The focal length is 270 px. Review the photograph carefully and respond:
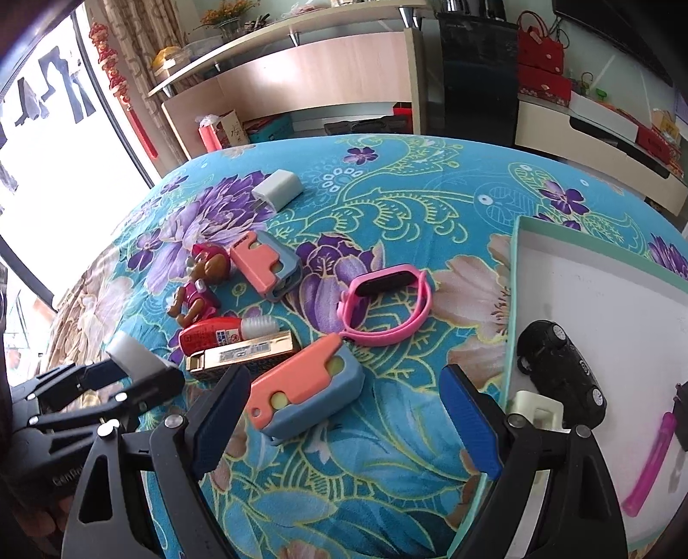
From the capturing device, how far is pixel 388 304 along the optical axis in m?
0.18

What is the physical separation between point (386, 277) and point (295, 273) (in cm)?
7.2

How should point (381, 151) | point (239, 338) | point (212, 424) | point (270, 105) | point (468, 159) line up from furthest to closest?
point (270, 105) → point (381, 151) → point (468, 159) → point (239, 338) → point (212, 424)

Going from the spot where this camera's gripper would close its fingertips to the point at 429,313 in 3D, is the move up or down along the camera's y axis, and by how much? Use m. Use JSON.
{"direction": "up", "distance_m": 0.025}

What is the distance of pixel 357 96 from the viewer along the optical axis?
1.08 m

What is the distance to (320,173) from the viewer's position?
0.29 m

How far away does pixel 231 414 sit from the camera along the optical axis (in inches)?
3.42

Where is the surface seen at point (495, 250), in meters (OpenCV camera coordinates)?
(0.122, -0.036, 0.184)

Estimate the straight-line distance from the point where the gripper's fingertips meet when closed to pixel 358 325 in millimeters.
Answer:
49

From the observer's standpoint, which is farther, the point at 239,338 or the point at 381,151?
the point at 381,151

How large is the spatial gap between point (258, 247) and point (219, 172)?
266 mm

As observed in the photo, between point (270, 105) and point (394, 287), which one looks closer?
point (394, 287)

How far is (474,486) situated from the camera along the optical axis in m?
0.10

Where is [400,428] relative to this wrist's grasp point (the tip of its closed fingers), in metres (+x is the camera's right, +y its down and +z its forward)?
(0.030, 0.036, 0.000)

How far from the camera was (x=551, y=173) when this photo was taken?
0.22 meters

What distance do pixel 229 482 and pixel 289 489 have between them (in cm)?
4.0

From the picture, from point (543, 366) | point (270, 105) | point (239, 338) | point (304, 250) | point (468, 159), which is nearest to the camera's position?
point (543, 366)

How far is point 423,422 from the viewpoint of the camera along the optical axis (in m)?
0.13

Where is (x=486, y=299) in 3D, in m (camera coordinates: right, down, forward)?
(0.099, 0.003, 0.163)

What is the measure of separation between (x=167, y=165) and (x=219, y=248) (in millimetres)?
1500

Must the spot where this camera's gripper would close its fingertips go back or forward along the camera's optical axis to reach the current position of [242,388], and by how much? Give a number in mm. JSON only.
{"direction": "back", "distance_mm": 29}

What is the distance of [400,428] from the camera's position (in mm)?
129

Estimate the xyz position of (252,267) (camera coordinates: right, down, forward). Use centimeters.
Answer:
(-7.0, -2.2, 19.6)

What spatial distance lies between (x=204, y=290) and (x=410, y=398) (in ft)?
0.54

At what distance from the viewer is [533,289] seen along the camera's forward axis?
0.16m

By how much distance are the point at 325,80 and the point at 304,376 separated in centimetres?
146.4

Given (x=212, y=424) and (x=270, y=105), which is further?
(x=270, y=105)
